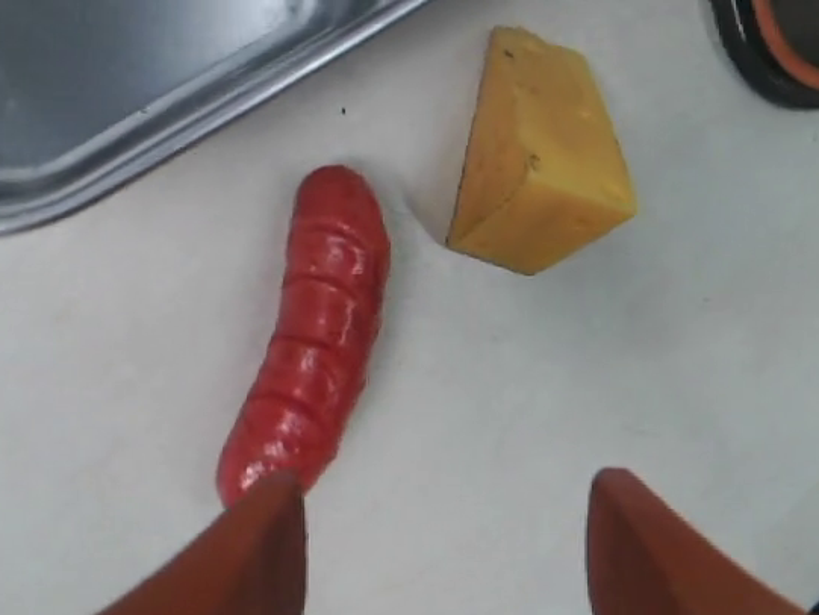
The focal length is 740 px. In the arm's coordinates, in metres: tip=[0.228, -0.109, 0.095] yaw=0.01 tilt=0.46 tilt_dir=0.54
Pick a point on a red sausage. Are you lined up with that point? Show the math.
Red sausage: pixel (315, 332)
Going straight down, the gripper lands at: (329, 422)
Gap right in the picture: about -0.003 m
Gap up in the picture: about 0.023 m
Picture right, in the arm's axes = (cos(yaw), sin(yaw)) = (cos(0.01), sin(0.01)) = (1.000, 0.010)
Picture up, in the arm's axes = (-sin(yaw), cos(yaw)) = (-0.010, 1.000)
Move = gap right * picture right + gap up * picture up = -0.003 * (1.000, 0.010) + 0.023 * (-0.010, 1.000) = (-0.003, 0.023) m
Target = tip + move = (0.228, -0.109) + (-0.003, 0.023) = (0.225, -0.086) m
Length of the move = sqrt((-0.003)^2 + 0.023^2) = 0.023 m
Lined up (within 0.02 m)? 0.023 >= 0.02, so no
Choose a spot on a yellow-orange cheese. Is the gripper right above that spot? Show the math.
Yellow-orange cheese: pixel (539, 152)
Going straight down, the gripper lands at: (329, 422)
Gap right in the picture: about 0.054 m
Gap up in the picture: about 0.067 m
Picture right, in the arm's axes = (cos(yaw), sin(yaw)) = (cos(0.01), sin(0.01)) = (1.000, 0.010)
Picture up, in the arm's axes = (-sin(yaw), cos(yaw)) = (-0.010, 1.000)
Move = gap right * picture right + gap up * picture up = 0.054 * (1.000, 0.010) + 0.067 * (-0.010, 1.000) = (0.053, 0.068) m
Target = tip + move = (0.228, -0.109) + (0.053, 0.068) = (0.281, -0.041) m
Length of the move = sqrt(0.053^2 + 0.068^2) = 0.086 m
Lined up (within 0.02 m)? 0.086 >= 0.02, so no
